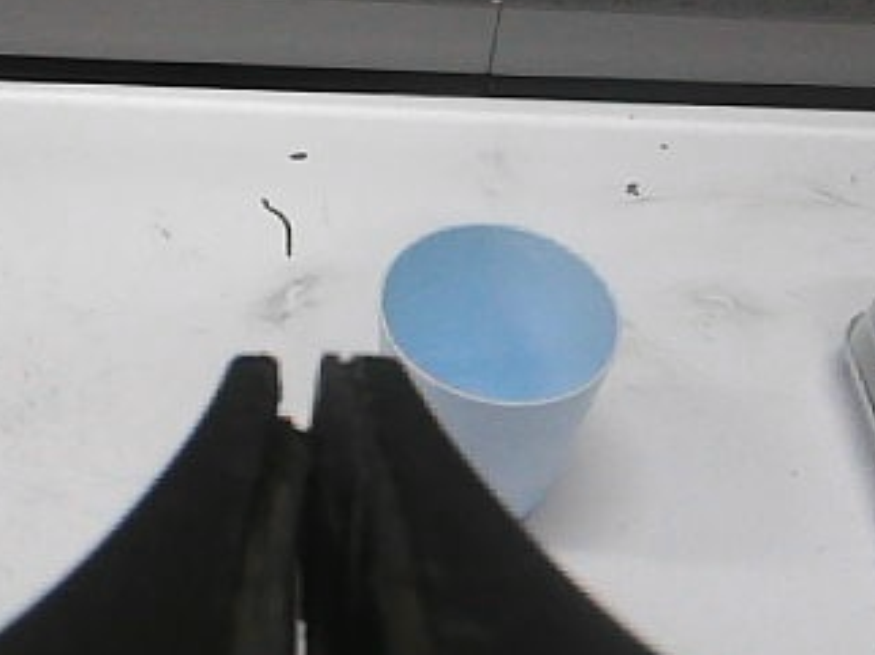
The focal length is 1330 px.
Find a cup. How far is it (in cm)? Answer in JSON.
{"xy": [501, 322], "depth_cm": 45.8}
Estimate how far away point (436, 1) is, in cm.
58.7
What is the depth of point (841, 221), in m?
0.576
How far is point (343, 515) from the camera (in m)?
0.107
